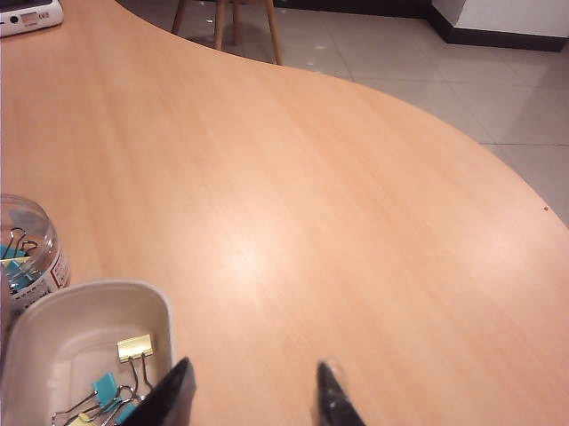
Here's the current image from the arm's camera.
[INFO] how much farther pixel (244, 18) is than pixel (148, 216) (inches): 90.9
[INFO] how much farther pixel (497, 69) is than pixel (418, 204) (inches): 85.7
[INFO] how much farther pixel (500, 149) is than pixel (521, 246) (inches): 59.9
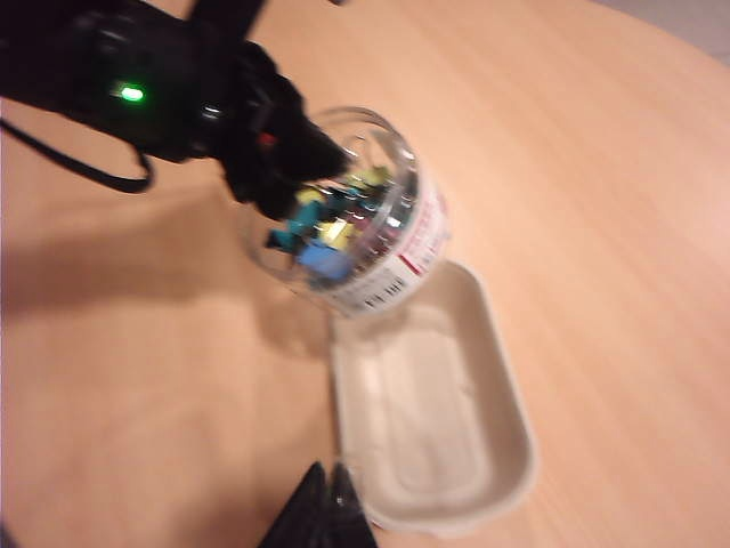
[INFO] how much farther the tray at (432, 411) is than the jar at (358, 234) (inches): 4.1
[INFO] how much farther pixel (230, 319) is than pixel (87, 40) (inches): 8.7
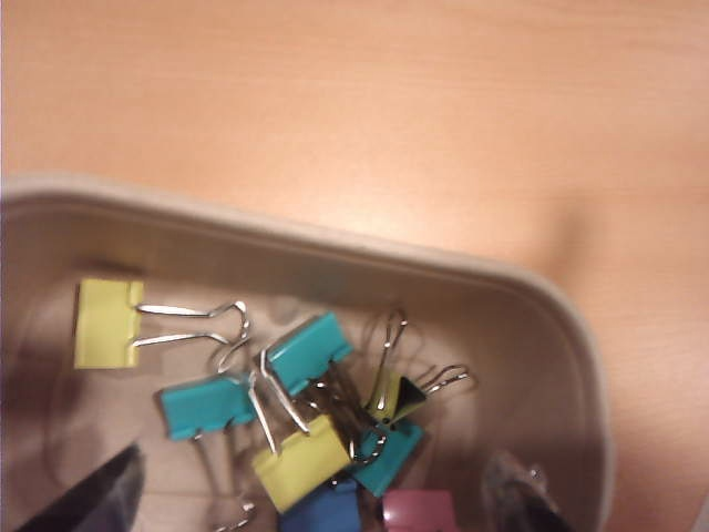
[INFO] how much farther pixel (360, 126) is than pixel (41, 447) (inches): 1.7
